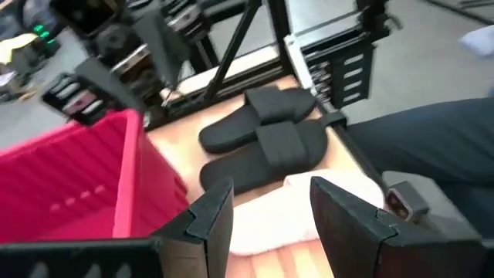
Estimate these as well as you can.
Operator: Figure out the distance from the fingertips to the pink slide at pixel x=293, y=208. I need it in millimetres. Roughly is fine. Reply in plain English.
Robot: The separation between the fingertips and the pink slide at pixel x=293, y=208 measures 297 millimeters.
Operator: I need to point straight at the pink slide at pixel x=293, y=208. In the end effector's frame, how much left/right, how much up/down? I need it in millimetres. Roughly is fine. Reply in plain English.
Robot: The alignment correction needed for the pink slide at pixel x=293, y=208 in the gripper's frame is 58 millimeters to the right and 175 millimeters down.
